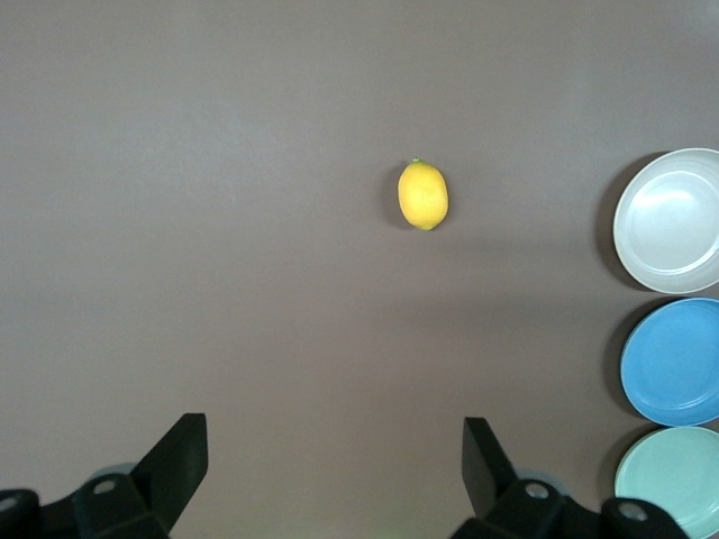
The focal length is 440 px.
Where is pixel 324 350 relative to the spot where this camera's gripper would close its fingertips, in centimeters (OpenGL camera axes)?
(-4.7, -5.0, -47.6)

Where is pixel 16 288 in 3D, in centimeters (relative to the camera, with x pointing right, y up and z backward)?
(-49.7, -2.0, -61.9)

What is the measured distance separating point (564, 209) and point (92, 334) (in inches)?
27.61

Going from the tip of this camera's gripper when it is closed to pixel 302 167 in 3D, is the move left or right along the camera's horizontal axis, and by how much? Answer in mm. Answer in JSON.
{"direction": "left", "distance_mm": 72}

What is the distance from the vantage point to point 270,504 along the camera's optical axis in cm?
68.6

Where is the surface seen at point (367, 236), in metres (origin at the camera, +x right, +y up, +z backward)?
(0.007, 0.053, -0.611)

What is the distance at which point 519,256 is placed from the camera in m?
0.618

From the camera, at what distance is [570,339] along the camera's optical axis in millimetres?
641

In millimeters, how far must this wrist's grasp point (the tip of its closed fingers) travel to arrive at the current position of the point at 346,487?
586

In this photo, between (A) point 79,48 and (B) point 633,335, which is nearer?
(A) point 79,48

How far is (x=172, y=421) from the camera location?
0.659m

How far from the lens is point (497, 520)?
0.302ft

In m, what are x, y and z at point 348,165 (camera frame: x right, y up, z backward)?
(-0.019, 0.148, -0.593)

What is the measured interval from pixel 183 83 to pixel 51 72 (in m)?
0.173

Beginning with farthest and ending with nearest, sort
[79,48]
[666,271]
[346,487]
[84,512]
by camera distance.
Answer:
[346,487] > [666,271] > [79,48] > [84,512]

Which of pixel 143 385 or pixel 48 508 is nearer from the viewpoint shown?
pixel 48 508

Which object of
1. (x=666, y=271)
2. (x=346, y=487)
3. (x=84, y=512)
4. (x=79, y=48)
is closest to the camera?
(x=84, y=512)

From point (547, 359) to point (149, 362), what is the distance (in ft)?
1.937

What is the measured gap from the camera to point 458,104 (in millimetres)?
580

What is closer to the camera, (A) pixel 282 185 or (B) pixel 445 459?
(A) pixel 282 185

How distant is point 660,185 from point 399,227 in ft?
1.186

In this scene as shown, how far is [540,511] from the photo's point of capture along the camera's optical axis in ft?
0.322

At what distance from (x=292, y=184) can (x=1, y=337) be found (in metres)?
0.484

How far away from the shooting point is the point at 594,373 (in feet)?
2.135

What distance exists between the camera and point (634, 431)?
0.668m

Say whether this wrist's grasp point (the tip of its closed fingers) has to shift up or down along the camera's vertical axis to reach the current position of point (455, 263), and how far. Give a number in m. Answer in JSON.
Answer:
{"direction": "up", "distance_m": 0.078}

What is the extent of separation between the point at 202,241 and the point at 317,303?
183 millimetres
